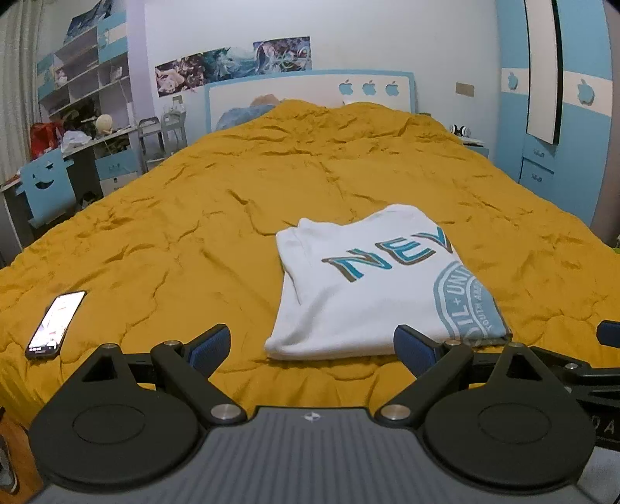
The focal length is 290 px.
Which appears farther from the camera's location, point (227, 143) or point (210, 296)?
point (227, 143)

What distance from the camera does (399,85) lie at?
1.741 meters

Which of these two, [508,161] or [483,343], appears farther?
[508,161]

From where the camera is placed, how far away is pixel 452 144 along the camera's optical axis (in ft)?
4.141

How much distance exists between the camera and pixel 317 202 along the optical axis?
0.694 metres

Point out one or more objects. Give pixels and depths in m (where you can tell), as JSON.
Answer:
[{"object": "yellow bedspread", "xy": [217, 217], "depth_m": 0.658}, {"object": "blue wardrobe", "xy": [562, 128]}, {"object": "phone", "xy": [56, 323]}, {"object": "white T-shirt", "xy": [364, 294], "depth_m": 0.315}]

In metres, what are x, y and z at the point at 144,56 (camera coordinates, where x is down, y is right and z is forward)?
(-1.626, -1.328, 1.608)

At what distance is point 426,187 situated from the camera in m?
0.729

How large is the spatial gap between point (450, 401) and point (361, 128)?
5.148ft

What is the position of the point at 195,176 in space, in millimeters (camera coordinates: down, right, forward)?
(-314, -436, 1005)

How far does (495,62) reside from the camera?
5.051 feet

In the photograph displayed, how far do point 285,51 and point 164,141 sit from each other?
1103 mm

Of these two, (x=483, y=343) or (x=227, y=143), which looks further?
(x=227, y=143)

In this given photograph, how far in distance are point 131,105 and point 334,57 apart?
1.575m

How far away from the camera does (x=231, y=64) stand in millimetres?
1763

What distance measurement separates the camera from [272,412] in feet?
0.203

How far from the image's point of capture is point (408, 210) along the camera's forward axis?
509 mm

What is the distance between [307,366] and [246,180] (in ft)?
2.434
